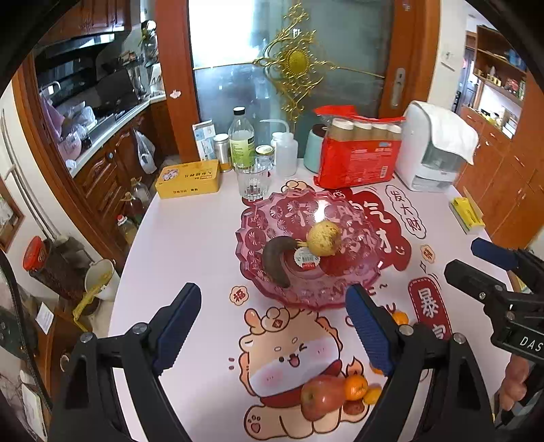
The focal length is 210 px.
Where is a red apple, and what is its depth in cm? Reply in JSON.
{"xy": [322, 395], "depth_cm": 21.3}
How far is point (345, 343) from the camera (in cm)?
31.0
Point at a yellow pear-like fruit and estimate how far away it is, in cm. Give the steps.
Pixel: (323, 238)
Endpoints: (323, 220), (323, 256)
Size in the image = 256 - 220 = 36 px
Actual size ≈ 6.9 cm
Distance from the camera = focal length * actual size / size in the image = 210 * 6.9 / 36 = 40.2 cm
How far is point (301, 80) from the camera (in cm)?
50.0
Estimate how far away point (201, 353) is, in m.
0.298
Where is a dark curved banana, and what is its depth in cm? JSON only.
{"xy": [278, 244], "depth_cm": 39.3}
